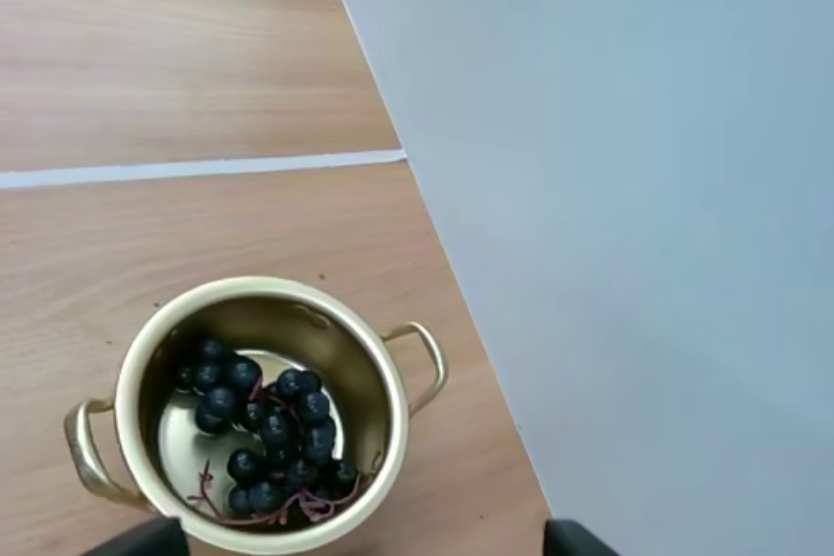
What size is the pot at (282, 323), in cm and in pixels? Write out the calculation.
Actual size ≈ 16.5 cm
Edges: (128, 352), (398, 471)
Size in pixels = √((398 − 128)² + (471 − 352)²) = 295 px
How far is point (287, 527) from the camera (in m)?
0.378
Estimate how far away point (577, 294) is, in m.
0.426
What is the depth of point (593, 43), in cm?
37.0
